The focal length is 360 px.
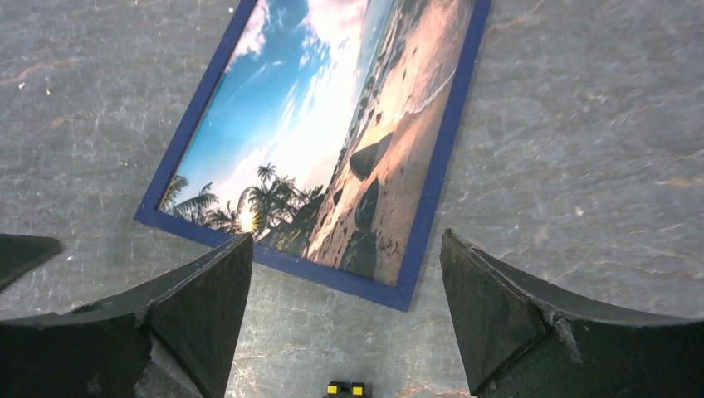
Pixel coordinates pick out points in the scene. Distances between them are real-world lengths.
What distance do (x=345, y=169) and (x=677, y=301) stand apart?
0.372 metres

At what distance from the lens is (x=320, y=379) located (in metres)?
0.369

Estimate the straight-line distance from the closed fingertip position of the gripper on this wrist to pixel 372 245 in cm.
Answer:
25.8

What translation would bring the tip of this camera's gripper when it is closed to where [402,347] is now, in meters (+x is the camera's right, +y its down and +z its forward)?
(0.055, 0.135, 0.222)

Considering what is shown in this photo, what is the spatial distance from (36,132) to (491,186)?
0.609m

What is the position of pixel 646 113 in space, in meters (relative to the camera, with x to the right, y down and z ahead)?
(0.351, -0.104, 0.422)

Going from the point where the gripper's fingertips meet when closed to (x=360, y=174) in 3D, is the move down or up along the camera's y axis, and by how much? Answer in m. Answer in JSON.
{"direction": "up", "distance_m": 0.048}

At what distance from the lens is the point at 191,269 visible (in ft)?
0.336

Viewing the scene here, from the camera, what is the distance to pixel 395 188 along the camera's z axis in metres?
0.421

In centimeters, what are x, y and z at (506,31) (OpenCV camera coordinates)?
(20.7, -22.4, 47.2)

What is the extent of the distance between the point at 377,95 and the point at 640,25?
350 millimetres

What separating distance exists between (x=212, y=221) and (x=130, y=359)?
1.259 feet

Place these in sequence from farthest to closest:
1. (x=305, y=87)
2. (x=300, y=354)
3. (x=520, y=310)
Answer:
1. (x=305, y=87)
2. (x=300, y=354)
3. (x=520, y=310)

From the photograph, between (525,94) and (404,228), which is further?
(525,94)

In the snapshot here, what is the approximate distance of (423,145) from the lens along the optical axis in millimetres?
433

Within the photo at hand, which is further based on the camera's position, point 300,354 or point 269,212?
point 269,212

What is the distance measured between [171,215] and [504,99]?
1.421 ft

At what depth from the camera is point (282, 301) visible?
0.396 meters

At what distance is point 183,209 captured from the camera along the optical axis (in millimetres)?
436

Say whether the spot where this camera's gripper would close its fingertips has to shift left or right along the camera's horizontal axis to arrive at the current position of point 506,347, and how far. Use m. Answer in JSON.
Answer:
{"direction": "right", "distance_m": 0.040}

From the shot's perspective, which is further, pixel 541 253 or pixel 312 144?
pixel 312 144

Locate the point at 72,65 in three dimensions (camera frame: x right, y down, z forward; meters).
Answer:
(-0.409, -0.199, 0.524)

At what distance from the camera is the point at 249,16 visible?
0.513m

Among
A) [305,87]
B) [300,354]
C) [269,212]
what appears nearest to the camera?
[300,354]

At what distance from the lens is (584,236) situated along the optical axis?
38.7cm

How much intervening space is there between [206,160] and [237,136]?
5.0 cm

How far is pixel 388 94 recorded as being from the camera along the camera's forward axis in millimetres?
458
